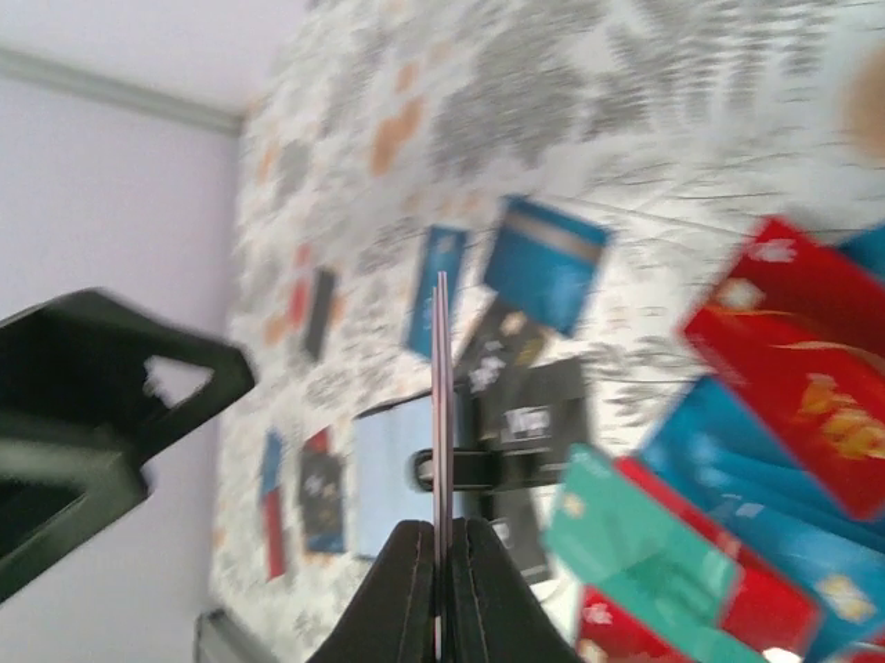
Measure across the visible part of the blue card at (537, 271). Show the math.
Actual span ≈ 5.3 cm
Edges: (523, 310), (561, 212)
Apparent span = sqrt((561 - 523)^2 + (310 - 212)^2) = 105 px
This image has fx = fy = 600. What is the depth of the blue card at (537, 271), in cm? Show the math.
Distance = focal length * actual span / apparent span = 600 * 5.3 / 105 = 30.3 cm
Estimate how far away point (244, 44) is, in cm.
75.8
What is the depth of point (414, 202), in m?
0.42
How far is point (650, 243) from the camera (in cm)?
24.5
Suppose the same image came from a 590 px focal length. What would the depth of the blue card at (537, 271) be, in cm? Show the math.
Distance = focal length * actual span / apparent span = 590 * 5.3 / 105 = 29.8 cm
